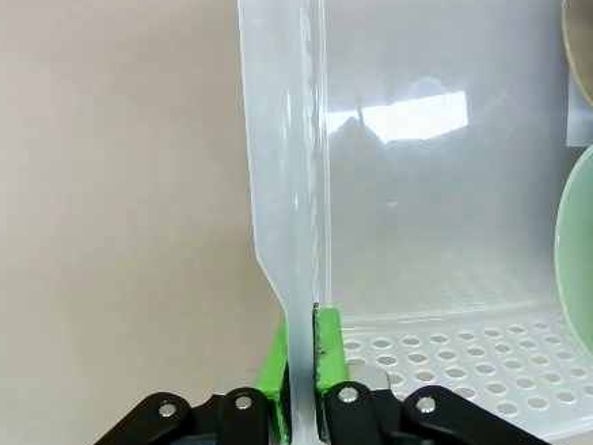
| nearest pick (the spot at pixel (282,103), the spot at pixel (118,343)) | The spot at pixel (282,103). |
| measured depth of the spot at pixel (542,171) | 21.2 centimeters. |
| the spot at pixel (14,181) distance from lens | 21.9 centimeters. |
